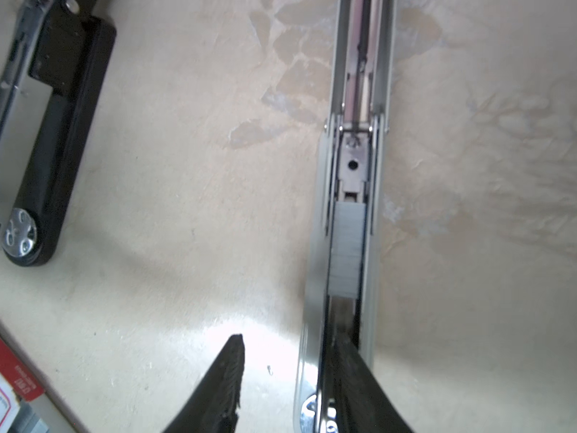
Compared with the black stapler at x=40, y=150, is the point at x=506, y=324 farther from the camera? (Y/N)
N
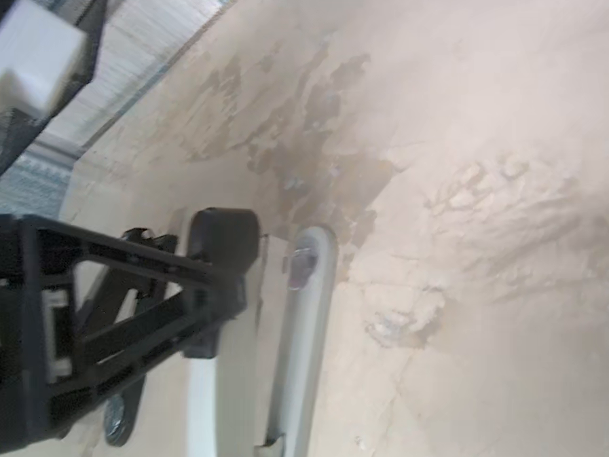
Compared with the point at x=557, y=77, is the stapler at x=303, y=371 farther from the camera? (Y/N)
Y
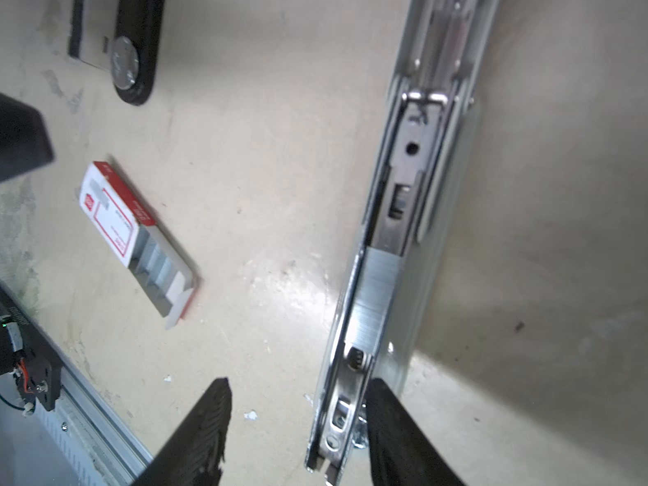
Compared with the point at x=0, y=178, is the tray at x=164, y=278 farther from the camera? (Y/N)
Y
